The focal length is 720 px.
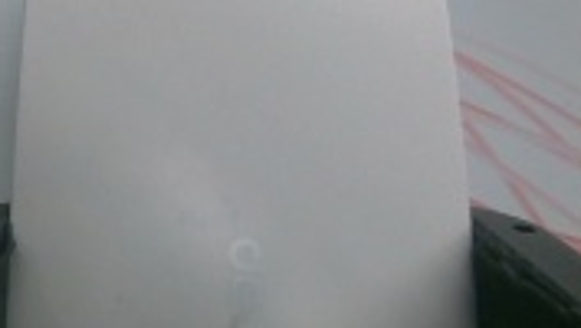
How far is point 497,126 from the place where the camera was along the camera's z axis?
0.136 metres

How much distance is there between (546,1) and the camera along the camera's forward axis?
0.472 feet

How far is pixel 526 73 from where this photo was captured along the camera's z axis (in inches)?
5.48

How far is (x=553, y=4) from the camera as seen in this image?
144mm

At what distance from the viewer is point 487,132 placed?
0.443 ft

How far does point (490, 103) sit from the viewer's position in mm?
137
